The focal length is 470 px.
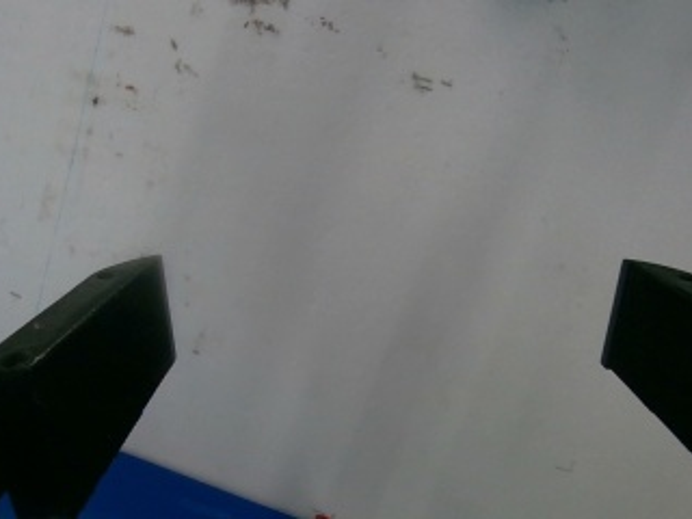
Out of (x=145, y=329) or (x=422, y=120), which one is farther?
(x=422, y=120)

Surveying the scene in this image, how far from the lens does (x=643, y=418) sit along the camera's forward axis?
0.613 ft

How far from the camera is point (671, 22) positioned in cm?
17.5

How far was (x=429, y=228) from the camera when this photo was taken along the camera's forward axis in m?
0.189

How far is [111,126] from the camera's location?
0.199 m

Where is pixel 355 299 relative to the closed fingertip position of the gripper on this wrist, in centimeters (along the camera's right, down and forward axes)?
(-0.4, 0.9, 8.0)

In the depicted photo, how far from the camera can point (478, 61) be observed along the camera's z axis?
18.3cm

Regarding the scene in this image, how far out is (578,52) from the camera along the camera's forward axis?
179mm

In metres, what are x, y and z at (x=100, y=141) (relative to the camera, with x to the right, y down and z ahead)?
(-0.106, -0.051, 0.200)

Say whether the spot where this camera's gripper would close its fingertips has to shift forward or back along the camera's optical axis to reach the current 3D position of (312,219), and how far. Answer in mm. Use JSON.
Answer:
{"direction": "forward", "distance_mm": 80}

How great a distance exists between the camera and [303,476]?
202 mm

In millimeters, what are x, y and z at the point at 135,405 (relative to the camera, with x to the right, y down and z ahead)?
(-38, 27, 85)

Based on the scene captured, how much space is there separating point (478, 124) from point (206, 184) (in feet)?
0.372

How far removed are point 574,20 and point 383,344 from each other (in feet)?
0.478

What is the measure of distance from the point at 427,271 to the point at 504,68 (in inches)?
3.32

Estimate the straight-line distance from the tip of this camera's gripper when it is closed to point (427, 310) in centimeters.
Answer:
8.3

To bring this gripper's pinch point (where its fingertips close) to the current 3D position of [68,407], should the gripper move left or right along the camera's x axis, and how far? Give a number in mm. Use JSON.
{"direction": "left", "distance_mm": 48}

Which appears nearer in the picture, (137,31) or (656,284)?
(656,284)

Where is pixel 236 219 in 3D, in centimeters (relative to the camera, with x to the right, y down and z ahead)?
(-4.6, -1.7, 19.6)

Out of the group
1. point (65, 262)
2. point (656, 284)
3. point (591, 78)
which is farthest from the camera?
point (65, 262)

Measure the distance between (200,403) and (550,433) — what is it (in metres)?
0.148

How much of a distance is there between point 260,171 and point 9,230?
4.69 inches

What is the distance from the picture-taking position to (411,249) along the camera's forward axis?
190 mm

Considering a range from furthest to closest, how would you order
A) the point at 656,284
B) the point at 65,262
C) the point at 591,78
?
the point at 65,262, the point at 591,78, the point at 656,284

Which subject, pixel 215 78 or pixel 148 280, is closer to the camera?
pixel 148 280

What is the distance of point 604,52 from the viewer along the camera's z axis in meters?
0.178

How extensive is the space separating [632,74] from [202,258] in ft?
0.606
